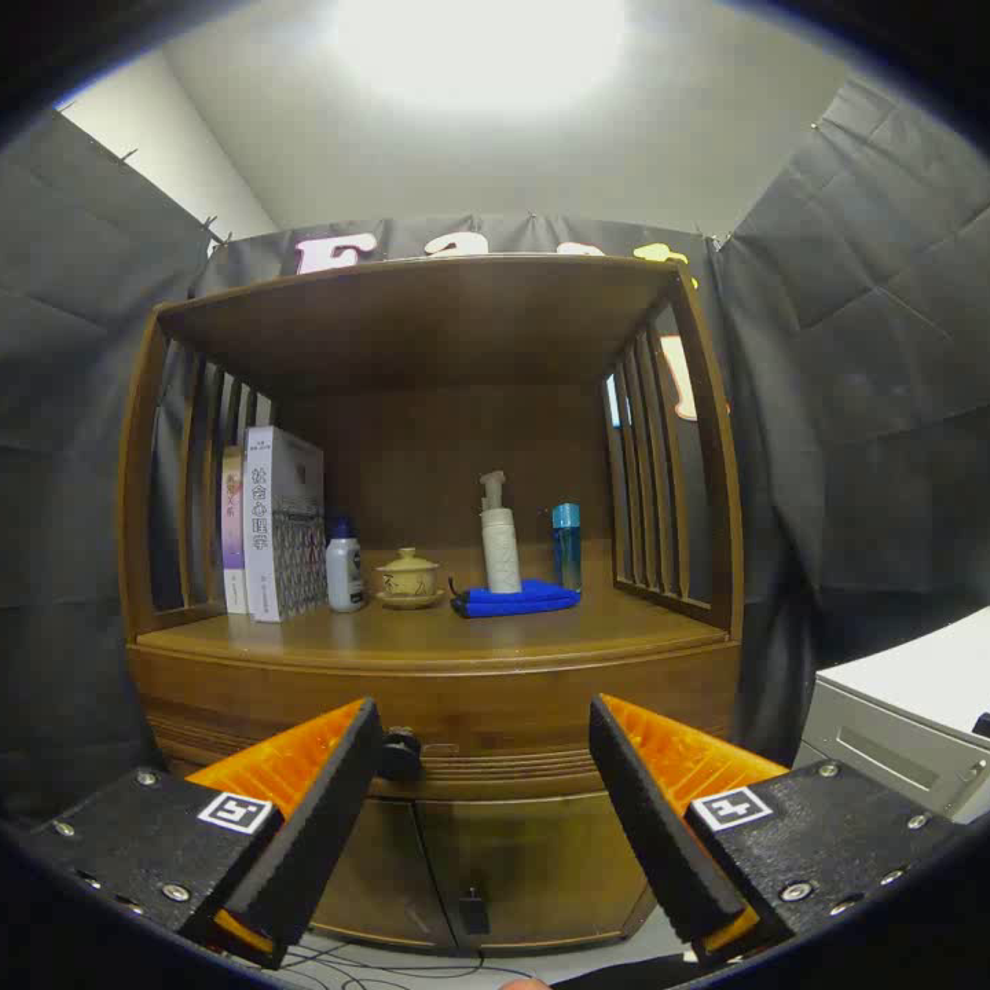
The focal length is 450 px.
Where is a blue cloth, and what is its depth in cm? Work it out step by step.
Location: (541, 596)
Edges: (454, 605), (576, 591)
Apparent size = sqrt((576 - 454)**2 + (605 - 591)**2) = 123 px
Physical size ~ 15.9 cm
Depth = focal length * physical size / apparent size = 450 * 15.9 / 123 = 58.2 cm
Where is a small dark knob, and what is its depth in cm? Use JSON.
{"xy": [399, 754], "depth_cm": 28.6}
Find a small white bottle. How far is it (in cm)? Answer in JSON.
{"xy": [344, 586], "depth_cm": 58.6}
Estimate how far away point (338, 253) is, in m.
1.303
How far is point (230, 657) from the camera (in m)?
0.333
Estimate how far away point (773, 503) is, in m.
1.074
